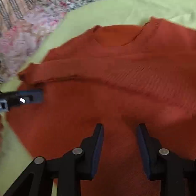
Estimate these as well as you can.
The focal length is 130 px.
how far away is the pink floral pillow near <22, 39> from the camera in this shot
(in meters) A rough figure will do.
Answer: 0.51 meters or so.
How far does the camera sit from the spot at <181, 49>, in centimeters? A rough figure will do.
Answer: 15 centimeters from the camera.
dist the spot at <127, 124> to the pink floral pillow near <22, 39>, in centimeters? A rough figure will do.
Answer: The distance is about 64 centimeters.
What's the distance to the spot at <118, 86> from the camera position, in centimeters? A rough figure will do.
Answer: 15 centimeters, roughly.
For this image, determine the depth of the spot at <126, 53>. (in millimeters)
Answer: Roughly 195 millimeters.
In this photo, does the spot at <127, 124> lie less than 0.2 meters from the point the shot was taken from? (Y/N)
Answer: Y
